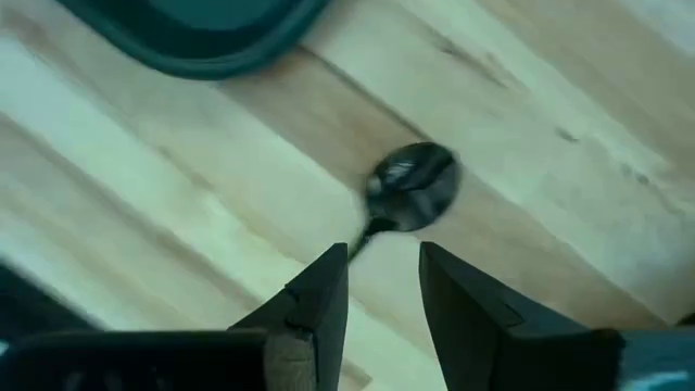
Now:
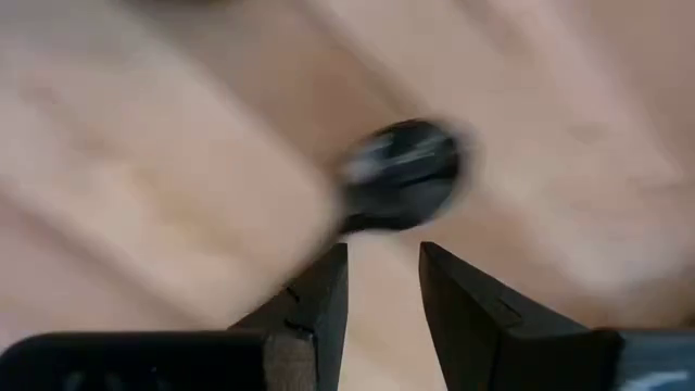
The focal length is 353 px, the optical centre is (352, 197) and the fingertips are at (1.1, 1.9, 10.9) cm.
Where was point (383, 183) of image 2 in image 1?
[393, 194]
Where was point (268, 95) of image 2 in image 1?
[312, 136]
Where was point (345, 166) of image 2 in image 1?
[369, 184]
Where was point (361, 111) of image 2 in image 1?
[377, 141]
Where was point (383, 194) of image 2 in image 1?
[398, 202]
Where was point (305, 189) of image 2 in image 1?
[340, 203]
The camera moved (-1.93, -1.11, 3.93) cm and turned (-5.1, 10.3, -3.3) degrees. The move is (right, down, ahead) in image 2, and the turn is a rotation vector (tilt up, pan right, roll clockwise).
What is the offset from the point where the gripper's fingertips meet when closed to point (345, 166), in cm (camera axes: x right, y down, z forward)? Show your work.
Same point in image 1: (369, 184)
Lens distortion: small
Corrected for the turn = (369, 184) rotated by (5.1, -10.3, 3.3) degrees = (307, 151)
Disparity in x = 307 - 345 = -38 px
Pixels from centre = 307 - 352 = -45 px
Depth = (focal length * move right - pixels from centre * move ahead) / disparity = (353 * (-1.93) - (-45) * 3.93) / (-38) = (-681.29 - (-176.85)) / (-38) = -504.44 / (-38) = 13.3 cm
Right of the camera = (x - centre x) * depth / focal length = (345 - 352) * 13.3 / 353 = -0.3 cm
Down from the camera = (y - centre y) * depth / focal length = (166 - 197) * 13.3 / 353 = -1.2 cm
Offset = (right, down, depth) - fingertips = (-0.3, -1.2, 13.3) - (1.1, 1.9, 10.9) = (-1.4, -3.1, 2.4) cm
Between the fingers? no
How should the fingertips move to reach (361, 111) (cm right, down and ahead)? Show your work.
Same point in image 1: (377, 141)
Lens distortion: small
Corrected for the turn = (377, 141) rotated by (5.1, -10.3, 3.3) degrees = (317, 108)
Disparity in x = 317 - 361 = -44 px
Pixels from centre = 317 - 352 = -35 px
Depth = (focal length * move right - pixels from centre * move ahead) / disparity = (353 * (-1.93) - (-35) * 3.93) / (-44) = (-681.29 - (-137.55)) / (-44) = -543.74 / (-44) = 12.4 cm
Right of the camera = (x - centre x) * depth / focal length = (361 - 352) * 12.4 / 353 = 0.3 cm
Down from the camera = (y - centre y) * depth / focal length = (111 - 197) * 12.4 / 353 = -3.0 cm
Offset = (right, down, depth) - fingertips = (0.3, -3.0, 12.4) - (1.1, 1.9, 10.9) = (-0.8, -4.9, 1.5) cm
Between the fingers? no
